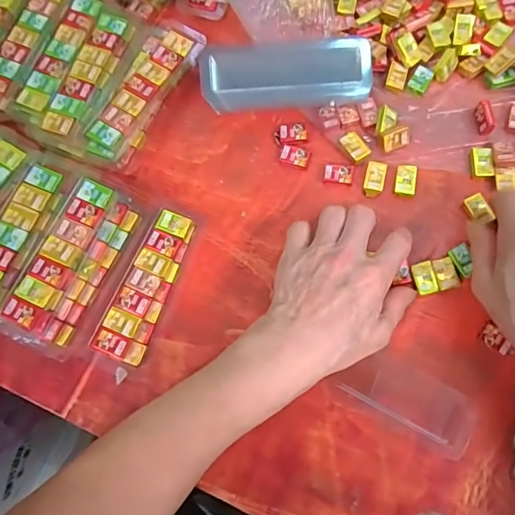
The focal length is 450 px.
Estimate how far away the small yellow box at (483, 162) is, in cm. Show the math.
Edge pixels: (482, 147), (482, 177)
Actual size ~ 2.6 cm
Size in pixels = 177 - 147 = 30 px
Distance from the camera = focal length * actual size / size in pixels = 450 * 2.6 / 30 = 39.0 cm
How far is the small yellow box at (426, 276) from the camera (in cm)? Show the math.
Edge pixels: (419, 262), (429, 295)
Actual size ~ 2.7 cm
Size in pixels = sqrt((429 - 419)**2 + (295 - 262)**2) = 34 px
Distance from the camera = focal length * actual size / size in pixels = 450 * 2.7 / 34 = 35.7 cm
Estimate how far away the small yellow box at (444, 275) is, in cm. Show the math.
Edge pixels: (441, 257), (451, 288)
Actual size ~ 2.6 cm
Size in pixels = sqrt((451 - 441)**2 + (288 - 257)**2) = 33 px
Distance from the camera = focal length * actual size / size in pixels = 450 * 2.6 / 33 = 35.5 cm
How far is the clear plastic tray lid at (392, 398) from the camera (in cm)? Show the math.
Edge pixels: (330, 376), (465, 449)
Actual size ~ 11.6 cm
Size in pixels = sqrt((465 - 330)**2 + (449 - 376)**2) = 153 px
Distance from the camera = focal length * actual size / size in pixels = 450 * 11.6 / 153 = 34.1 cm
